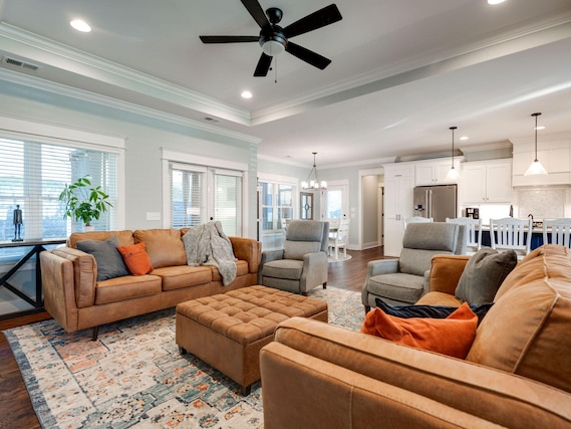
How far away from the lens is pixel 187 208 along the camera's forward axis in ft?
15.4

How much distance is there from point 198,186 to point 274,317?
339cm

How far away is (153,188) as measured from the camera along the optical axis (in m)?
4.21

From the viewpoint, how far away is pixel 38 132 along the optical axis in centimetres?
324

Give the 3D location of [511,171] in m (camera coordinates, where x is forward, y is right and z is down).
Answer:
(5.65, 4.54, -0.87)

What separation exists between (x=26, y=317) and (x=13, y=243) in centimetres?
86

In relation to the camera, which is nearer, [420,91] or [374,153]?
[420,91]

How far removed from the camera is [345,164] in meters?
8.26

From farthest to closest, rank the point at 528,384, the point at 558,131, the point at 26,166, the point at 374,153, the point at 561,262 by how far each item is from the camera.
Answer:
1. the point at 374,153
2. the point at 558,131
3. the point at 26,166
4. the point at 561,262
5. the point at 528,384

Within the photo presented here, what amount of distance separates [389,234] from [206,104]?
17.4 feet

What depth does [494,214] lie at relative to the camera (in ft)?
19.7

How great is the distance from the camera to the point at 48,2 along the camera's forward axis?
2.32 metres

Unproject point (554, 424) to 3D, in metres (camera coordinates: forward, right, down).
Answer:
(0.52, 0.50, 0.39)

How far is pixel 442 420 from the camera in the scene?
608mm

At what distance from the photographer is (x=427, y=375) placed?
70 cm

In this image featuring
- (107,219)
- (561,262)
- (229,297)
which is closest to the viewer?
(561,262)

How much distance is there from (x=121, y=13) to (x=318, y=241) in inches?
132

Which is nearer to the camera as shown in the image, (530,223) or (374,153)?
(530,223)

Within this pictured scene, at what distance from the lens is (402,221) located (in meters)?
6.95

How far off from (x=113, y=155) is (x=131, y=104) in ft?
2.42

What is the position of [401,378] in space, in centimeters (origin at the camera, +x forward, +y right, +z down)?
(72, 30, 42)

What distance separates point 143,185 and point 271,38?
283 cm
